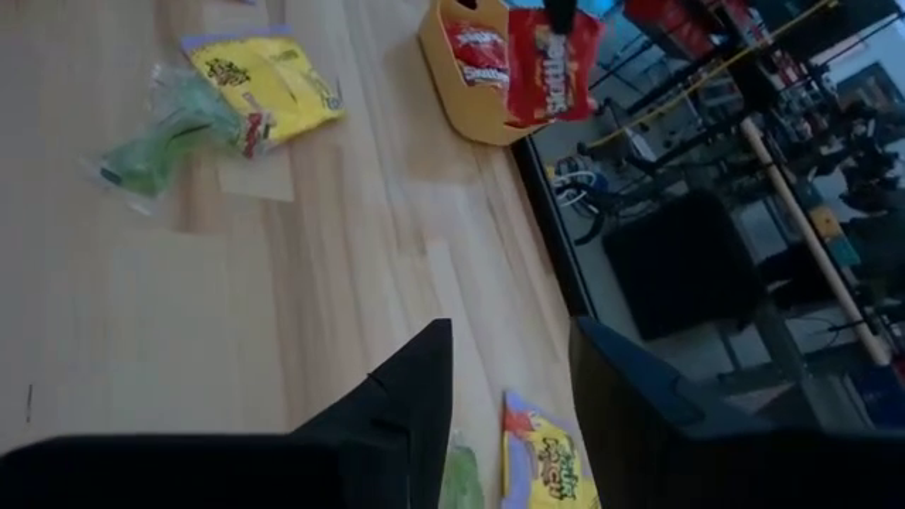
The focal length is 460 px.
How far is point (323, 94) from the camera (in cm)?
31.5
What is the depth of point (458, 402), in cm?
29.4
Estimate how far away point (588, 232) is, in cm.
230.3
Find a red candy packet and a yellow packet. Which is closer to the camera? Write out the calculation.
Red candy packet: pixel (552, 58), depth ≈ 32.2 cm
Yellow packet: pixel (252, 64), depth ≈ 28.4 cm
Comparison: 28.4 < 32.2
Closer: yellow packet
